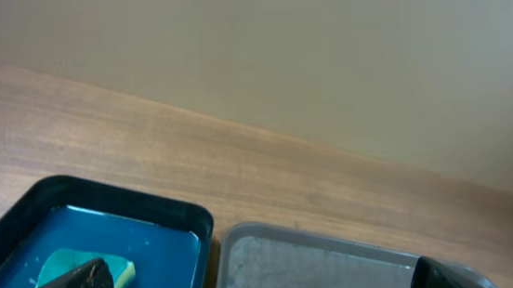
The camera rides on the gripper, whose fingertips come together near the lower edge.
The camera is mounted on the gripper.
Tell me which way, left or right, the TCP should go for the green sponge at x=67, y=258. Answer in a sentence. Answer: To grasp the green sponge at x=67, y=258, the jaws have to slide left.
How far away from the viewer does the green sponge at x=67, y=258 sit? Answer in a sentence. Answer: The green sponge at x=67, y=258 lies at roughly 0.258 m from the camera.
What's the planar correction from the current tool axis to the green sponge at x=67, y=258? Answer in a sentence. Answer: In the end effector's frame, pointing the fingers straight at the green sponge at x=67, y=258 calls for a shift of 0.168 m to the left and 0.112 m down.
